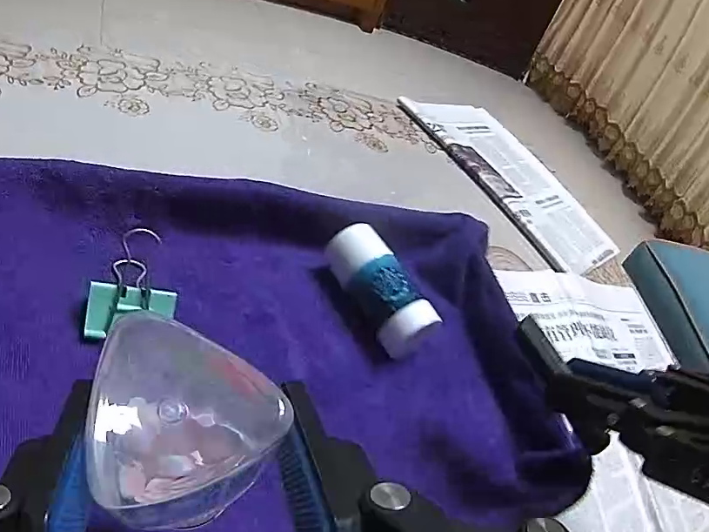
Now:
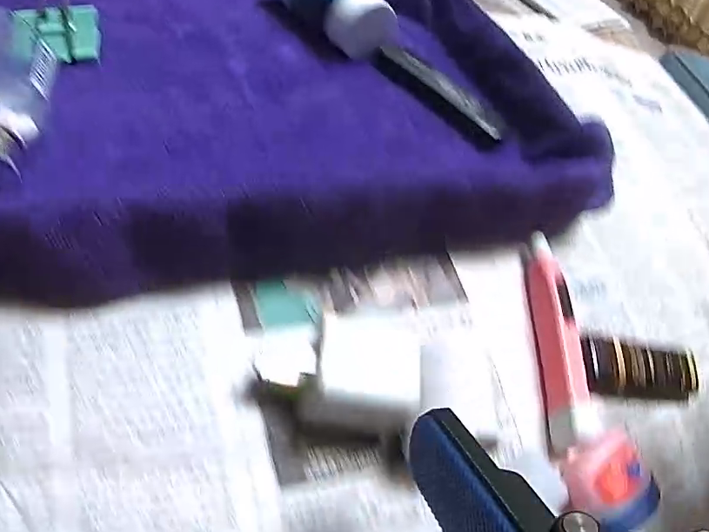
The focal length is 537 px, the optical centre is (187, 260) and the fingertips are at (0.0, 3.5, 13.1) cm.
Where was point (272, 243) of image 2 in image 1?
out of view
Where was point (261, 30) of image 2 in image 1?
[315, 315]
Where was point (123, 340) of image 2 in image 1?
out of view
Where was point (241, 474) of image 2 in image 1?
out of view
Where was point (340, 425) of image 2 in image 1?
out of view
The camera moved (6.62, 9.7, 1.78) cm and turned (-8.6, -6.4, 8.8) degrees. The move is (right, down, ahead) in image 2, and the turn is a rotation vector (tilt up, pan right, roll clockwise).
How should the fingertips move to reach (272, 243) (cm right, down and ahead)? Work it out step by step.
In image 1: out of view, so can't triangulate
Estimated depth ≈ 16.6 cm
Right of the camera = (x - centre x) * depth / focal length = (272 - 187) * 16.6 / 537 = 2.6 cm
Down from the camera = (y - centre y) * depth / focal length = (243 - 260) * 16.6 / 537 = -0.5 cm
Offset = (right, down, depth) - fingertips = (2.6, -0.5, 16.6) - (0.0, 3.5, 13.1) = (2.6, -4.0, 3.5) cm
Is that point where the fingertips would close? no
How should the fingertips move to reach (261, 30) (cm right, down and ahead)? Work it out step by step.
In image 1: (315, 315)
Lens distortion: too large to triangulate
Estimated depth ≈ 26.5 cm
Right of the camera ≈ 3.9 cm
Down from the camera ≈ -12.2 cm
Offset = (right, down, depth) - fingertips = (3.9, -12.2, 26.5) - (0.0, 3.5, 13.1) = (3.9, -15.7, 13.4) cm
Is that point where the fingertips would close? no
